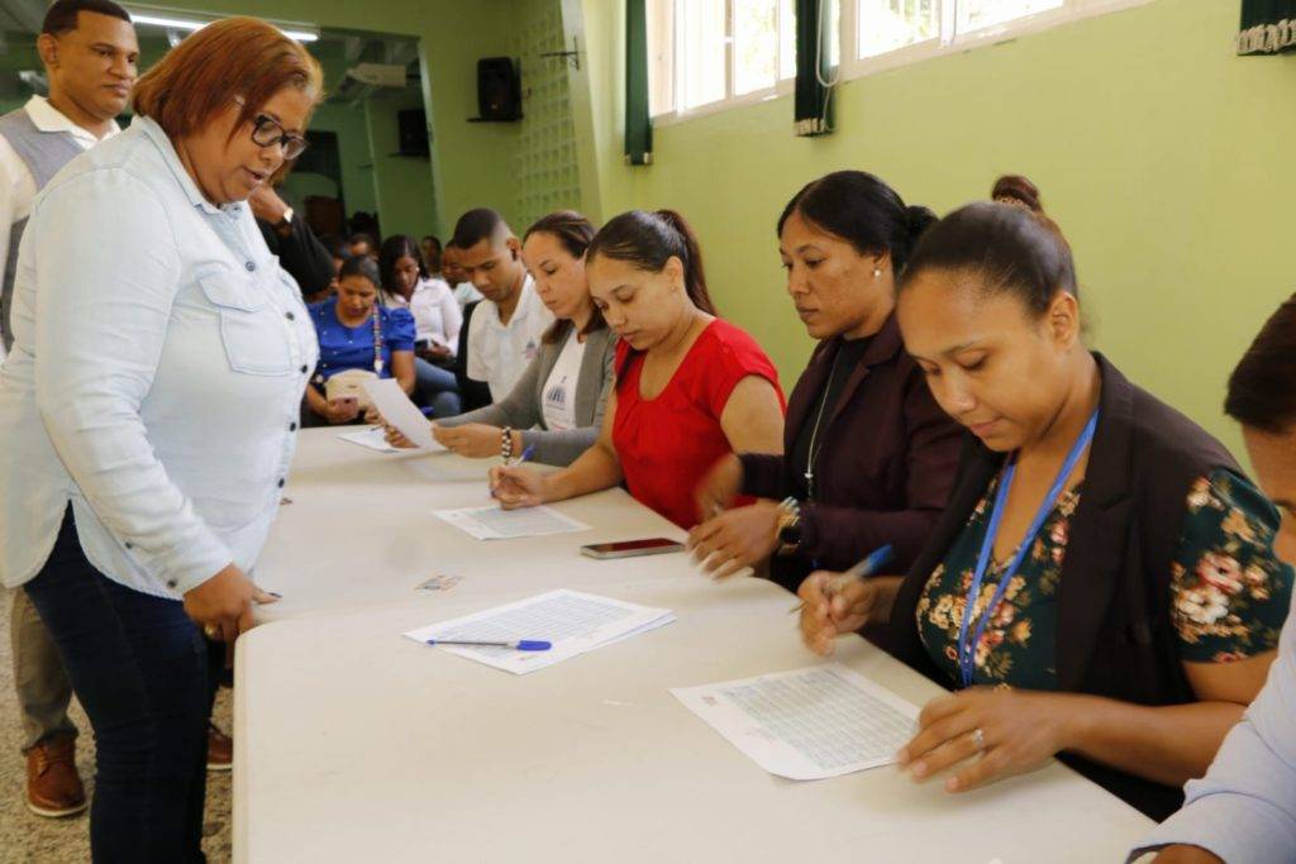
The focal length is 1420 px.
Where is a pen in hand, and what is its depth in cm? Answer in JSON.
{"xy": [856, 574], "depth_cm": 157.3}
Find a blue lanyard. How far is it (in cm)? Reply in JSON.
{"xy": [1019, 555], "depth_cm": 140.0}
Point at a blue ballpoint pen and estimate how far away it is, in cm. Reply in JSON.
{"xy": [508, 644], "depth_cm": 154.4}
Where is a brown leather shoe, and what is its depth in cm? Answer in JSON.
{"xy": [55, 778], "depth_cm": 234.7}
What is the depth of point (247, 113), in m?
1.622
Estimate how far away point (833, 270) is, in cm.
191.3
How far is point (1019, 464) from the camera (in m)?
1.480
